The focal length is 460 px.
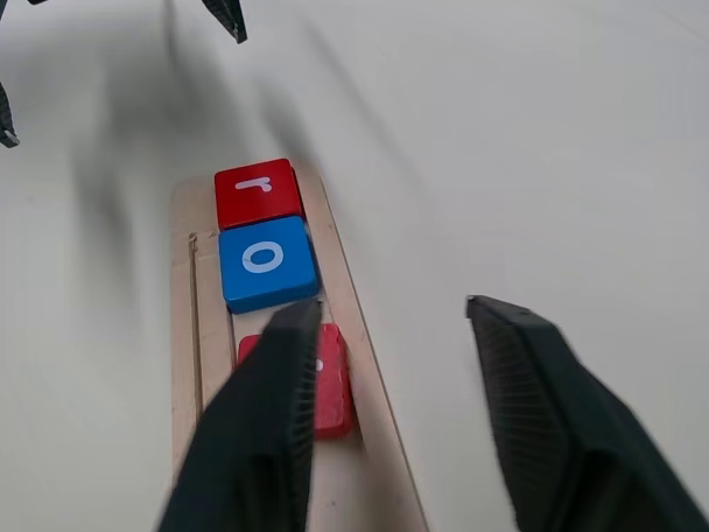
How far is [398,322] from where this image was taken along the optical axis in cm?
14.6

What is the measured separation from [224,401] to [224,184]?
0.12m

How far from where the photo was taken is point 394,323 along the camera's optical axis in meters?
0.15

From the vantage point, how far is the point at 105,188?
0.19 metres

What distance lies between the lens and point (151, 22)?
0.26 m

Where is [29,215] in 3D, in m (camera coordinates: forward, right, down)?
(0.183, -0.132, -0.021)

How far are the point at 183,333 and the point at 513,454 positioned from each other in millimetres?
105

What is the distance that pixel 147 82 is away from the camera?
0.23 metres

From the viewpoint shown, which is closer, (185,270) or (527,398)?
(527,398)

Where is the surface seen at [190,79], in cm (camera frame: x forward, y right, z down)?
(23.2, -8.3, -9.4)

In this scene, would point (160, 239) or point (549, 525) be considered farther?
point (160, 239)

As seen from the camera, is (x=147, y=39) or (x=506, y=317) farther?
(x=147, y=39)

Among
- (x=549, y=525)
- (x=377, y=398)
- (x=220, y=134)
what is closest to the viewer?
(x=549, y=525)

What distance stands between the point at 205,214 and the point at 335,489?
106mm

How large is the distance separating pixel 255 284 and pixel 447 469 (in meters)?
0.07

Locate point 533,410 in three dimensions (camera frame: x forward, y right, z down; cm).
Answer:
(6.8, 2.7, 2.2)

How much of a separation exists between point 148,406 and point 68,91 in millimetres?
184

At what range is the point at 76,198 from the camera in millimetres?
188

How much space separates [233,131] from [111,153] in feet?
0.18

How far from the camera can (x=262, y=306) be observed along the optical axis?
0.14 meters

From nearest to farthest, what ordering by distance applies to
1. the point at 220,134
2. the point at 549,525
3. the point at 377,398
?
the point at 549,525
the point at 377,398
the point at 220,134

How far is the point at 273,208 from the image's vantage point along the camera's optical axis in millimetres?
158

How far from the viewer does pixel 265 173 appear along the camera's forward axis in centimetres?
16.9
